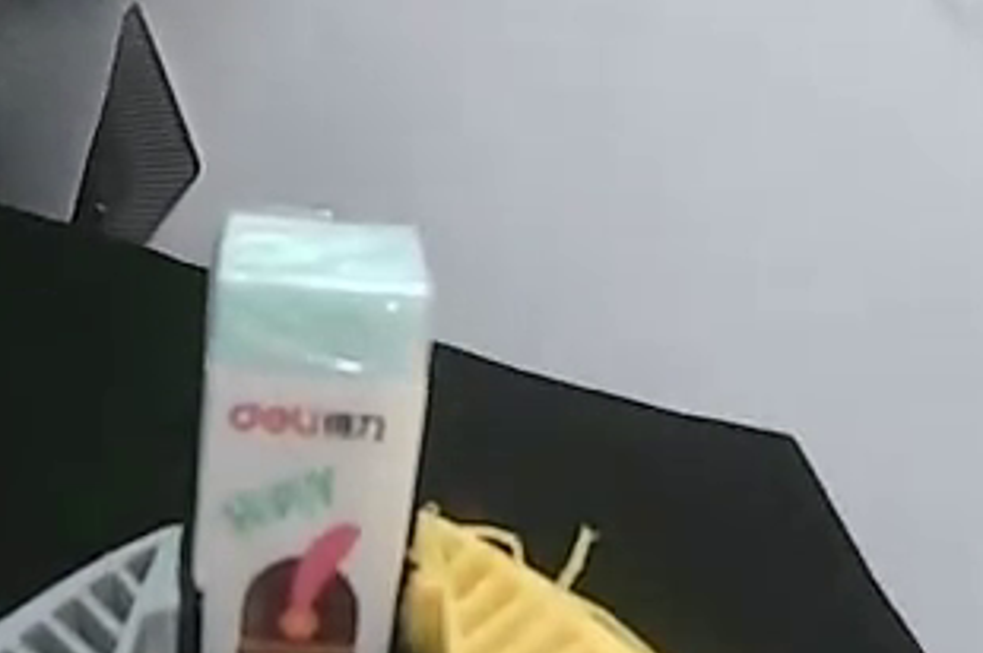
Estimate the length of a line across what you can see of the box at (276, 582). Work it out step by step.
Physical span: about 1.7 cm
Edge pixels: (190, 576), (399, 592)
Span in the image = sqrt((399 - 190)^2 + (592 - 576)^2) = 210 px
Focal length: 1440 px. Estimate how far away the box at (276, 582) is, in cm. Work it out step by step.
Depth = focal length * physical span / span in the image = 1440 * 1.7 / 210 = 11.7 cm
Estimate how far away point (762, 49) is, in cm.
79.2
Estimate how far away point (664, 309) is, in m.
0.808
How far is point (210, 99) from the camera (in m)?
1.120
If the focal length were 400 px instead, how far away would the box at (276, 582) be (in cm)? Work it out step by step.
Depth = focal length * physical span / span in the image = 400 * 1.7 / 210 = 3.2 cm
